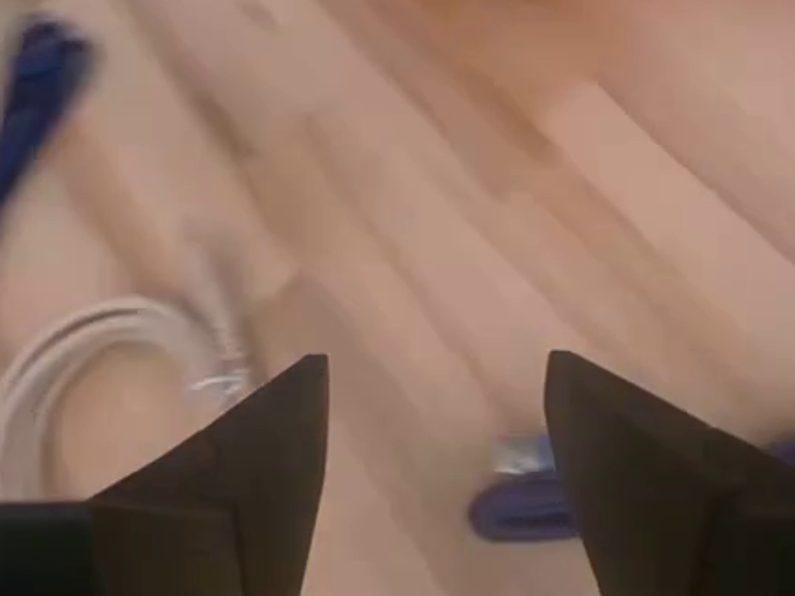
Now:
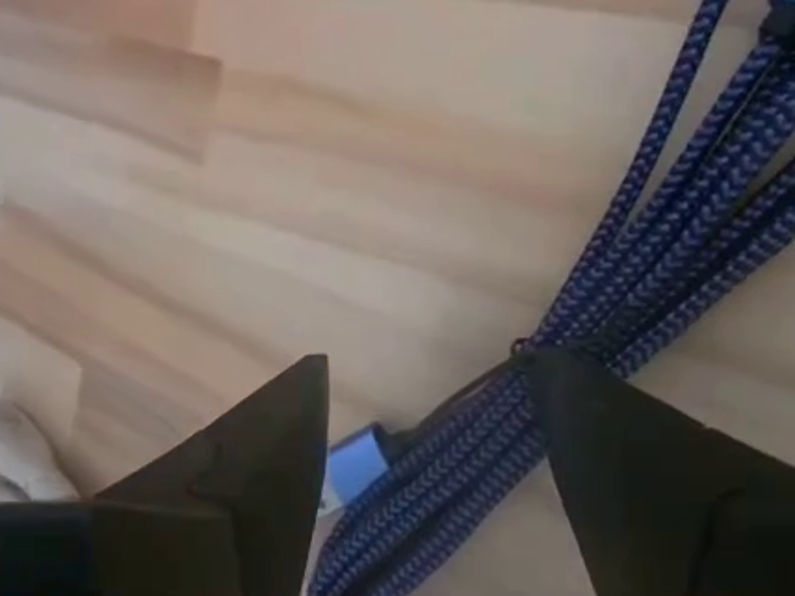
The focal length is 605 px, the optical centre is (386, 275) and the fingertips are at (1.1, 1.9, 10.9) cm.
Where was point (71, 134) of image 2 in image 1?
[397, 109]
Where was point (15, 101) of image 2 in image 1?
[362, 55]
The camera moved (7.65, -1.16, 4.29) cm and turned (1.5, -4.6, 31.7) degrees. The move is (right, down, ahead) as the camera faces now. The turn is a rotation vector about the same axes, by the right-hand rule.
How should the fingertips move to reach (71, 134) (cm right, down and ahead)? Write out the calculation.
Same point in image 1: (397, 109)
Lens distortion: small
Corrected for the turn = (397, 109) rotated by (-1.5, 4.6, -31.7) degrees = (359, 131)
Disparity in x = 359 - 71 = 288 px
Pixels from centre = 359 - 386 = -27 px
Depth = (focal length * move right - pixels from centre * move ahead) / disparity = (605 * 7.65 - (-27) * 4.29) / 288 = (4628.25 - (-115.83)) / 288 = 4744.08 / 288 = 16.5 cm
Right of the camera = (x - centre x) * depth / focal length = (71 - 386) * 16.5 / 605 = -8.6 cm
Down from the camera = (y - centre y) * depth / focal length = (134 - 275) * 16.5 / 605 = -3.8 cm
From the fingertips = (right, down, depth) - fingertips = (-8.6, -3.8, 16.5) - (1.1, 1.9, 10.9) = (-9.7, -5.7, 5.6) cm
Would the fingertips close on that exact spot? no
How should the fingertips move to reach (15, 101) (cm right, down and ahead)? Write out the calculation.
Same point in image 1: (362, 55)
Lens distortion: small
Corrected for the turn = (362, 55) rotated by (-1.5, 4.6, -31.7) degrees = (302, 105)
Disparity in x = 302 - 15 = 287 px
Pixels from centre = 302 - 386 = -84 px
Depth = (focal length * move right - pixels from centre * move ahead) / disparity = (605 * 7.65 - (-84) * 4.29) / 287 = (4628.25 - (-360.36)) / 287 = 4988.61 / 287 = 17.4 cm
Right of the camera ~ -10.8 cm
Down from the camera ~ -5.1 cm
From the fingertips = (right, down, depth) - fingertips = (-10.8, -5.1, 17.4) - (1.1, 1.9, 10.9) = (-11.9, -7.0, 6.5) cm
Would the fingertips close on that exact spot? no
